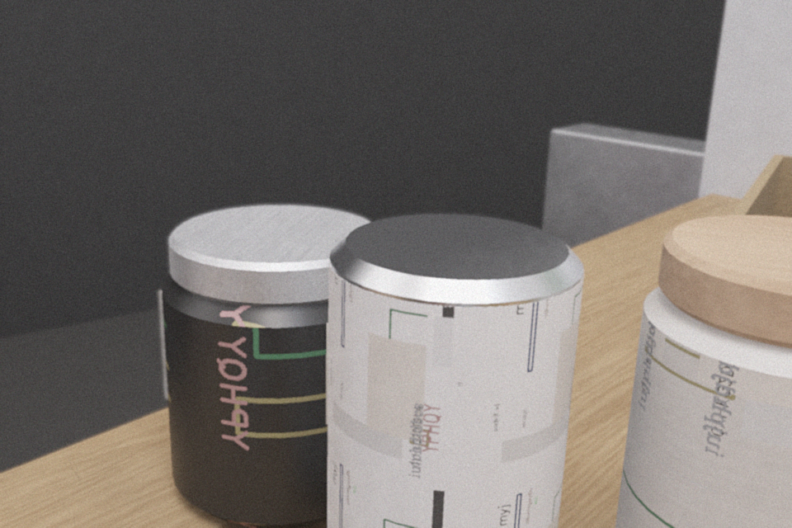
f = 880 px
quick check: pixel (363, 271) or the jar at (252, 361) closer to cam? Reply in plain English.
Pixel (363, 271) is closer to the camera.
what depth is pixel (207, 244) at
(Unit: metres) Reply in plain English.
The depth is 0.30 meters.
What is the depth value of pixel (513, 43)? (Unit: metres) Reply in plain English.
The camera is 3.02 meters from pixel (513, 43).
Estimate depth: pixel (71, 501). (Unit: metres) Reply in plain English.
The camera is 0.32 meters from pixel (71, 501).
